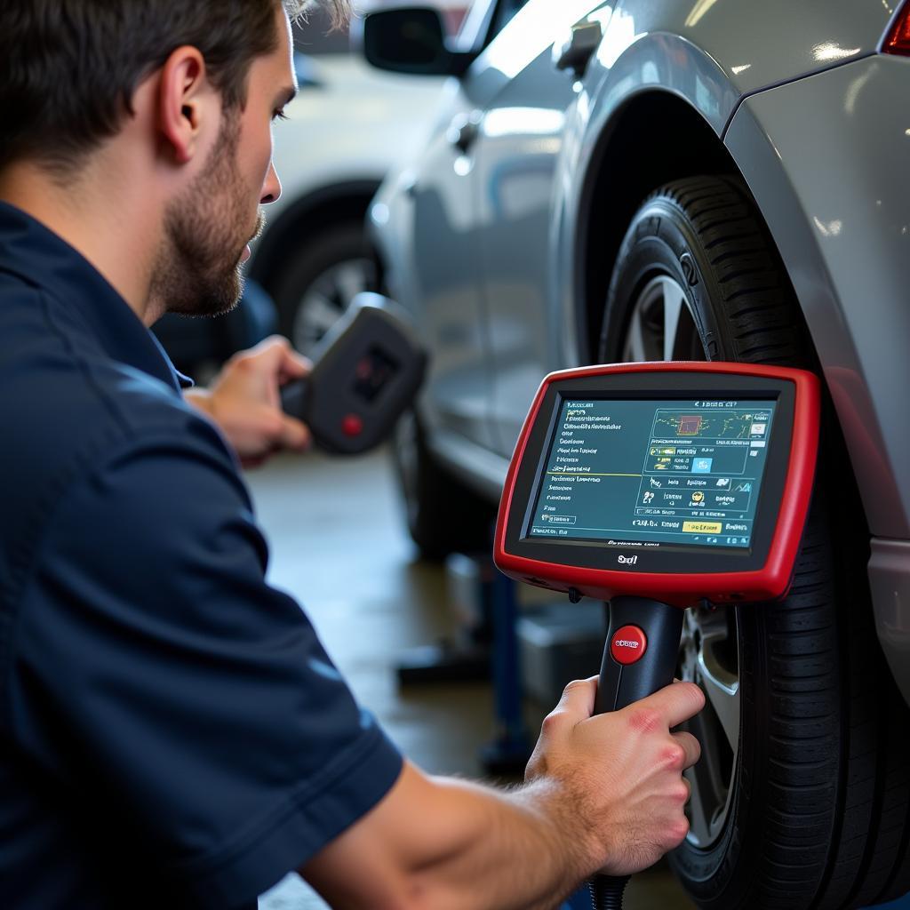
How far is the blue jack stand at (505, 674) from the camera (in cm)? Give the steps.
Edges: (514, 582), (506, 779)
True size ≈ 35.8 cm
Size in the image = √((514 − 506)² + (779 − 582)²) = 197 px
Focal length ≈ 1350 px
Distance from the camera = focal length × true size ÷ size in the image = 1350 × 35.8 ÷ 197 = 245.3 cm
